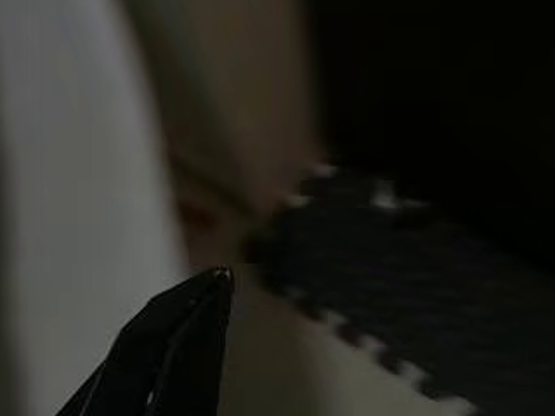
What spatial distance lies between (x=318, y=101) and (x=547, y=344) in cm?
41.4

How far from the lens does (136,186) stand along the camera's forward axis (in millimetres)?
429

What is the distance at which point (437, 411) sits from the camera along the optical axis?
829 mm

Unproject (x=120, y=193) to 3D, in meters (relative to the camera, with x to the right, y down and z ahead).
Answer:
(-0.089, -0.009, 0.425)

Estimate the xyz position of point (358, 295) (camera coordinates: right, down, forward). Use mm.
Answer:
(102, 109, 876)

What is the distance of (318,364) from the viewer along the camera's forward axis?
33.87 inches

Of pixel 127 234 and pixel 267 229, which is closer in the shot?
pixel 127 234

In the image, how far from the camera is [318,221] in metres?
0.92

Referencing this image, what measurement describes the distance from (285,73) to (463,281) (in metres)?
0.34

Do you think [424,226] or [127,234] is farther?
[424,226]

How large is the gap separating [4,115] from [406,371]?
55.8 centimetres

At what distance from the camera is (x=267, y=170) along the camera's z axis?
3.002 feet

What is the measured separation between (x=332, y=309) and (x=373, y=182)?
187mm

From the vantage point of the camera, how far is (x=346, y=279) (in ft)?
2.90

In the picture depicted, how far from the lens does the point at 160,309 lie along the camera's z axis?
9.6 centimetres

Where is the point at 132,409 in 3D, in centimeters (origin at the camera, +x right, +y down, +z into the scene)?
(-1.5, 2.2, 7.9)

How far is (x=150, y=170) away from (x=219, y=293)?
0.35 meters

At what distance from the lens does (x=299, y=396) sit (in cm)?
84.9

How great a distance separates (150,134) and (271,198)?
500 millimetres

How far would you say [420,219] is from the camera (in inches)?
36.21
